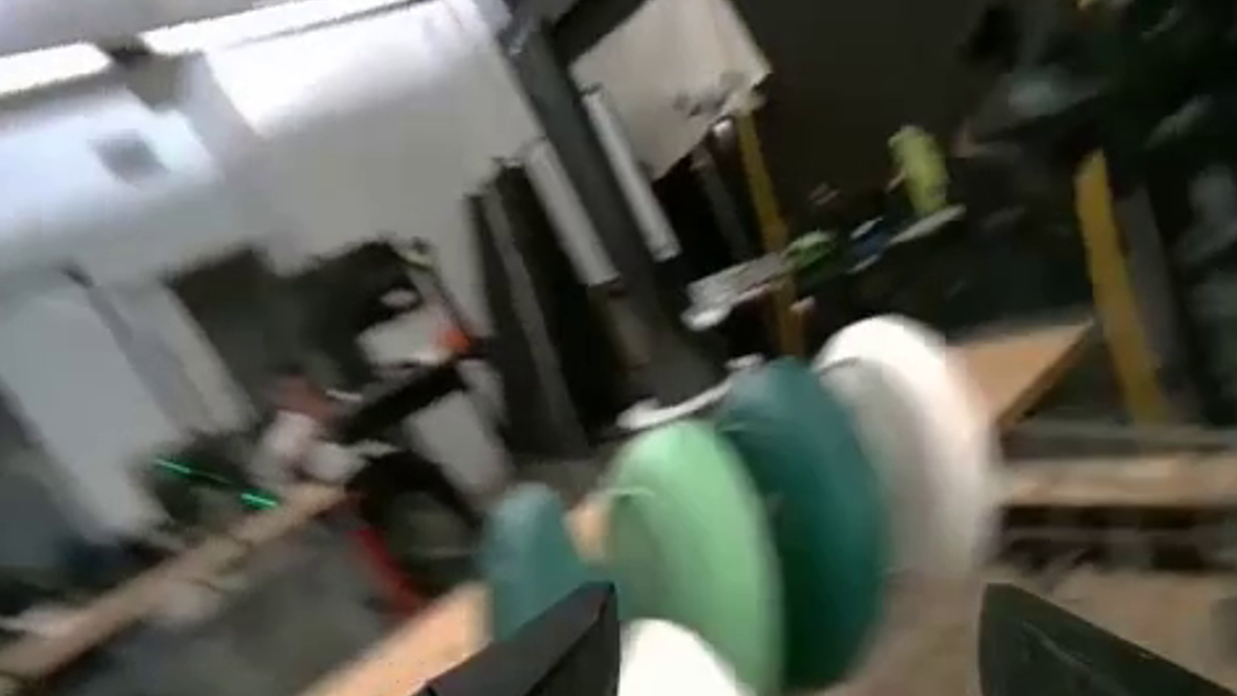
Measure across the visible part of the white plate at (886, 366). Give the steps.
Physical span ~ 20.3 cm
Opposite edges: (871, 320), (976, 572)
Apparent span = sqrt((976 - 871)**2 + (572 - 320)**2) = 273 px
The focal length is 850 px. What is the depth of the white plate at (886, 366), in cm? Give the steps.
Depth = focal length * physical span / apparent span = 850 * 20.3 / 273 = 63.2 cm
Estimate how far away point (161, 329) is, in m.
3.715
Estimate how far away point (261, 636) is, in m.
3.388
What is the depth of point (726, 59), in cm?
346.4
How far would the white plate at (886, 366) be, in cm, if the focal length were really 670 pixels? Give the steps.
Depth = focal length * physical span / apparent span = 670 * 20.3 / 273 = 49.8 cm
